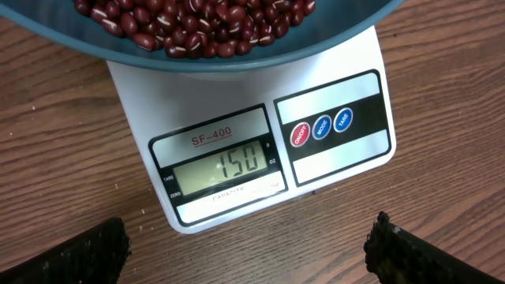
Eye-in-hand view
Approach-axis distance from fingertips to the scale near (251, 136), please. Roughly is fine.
Estimated 0.06 meters.
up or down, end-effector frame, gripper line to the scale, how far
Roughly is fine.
Estimate: 0.01 meters up.
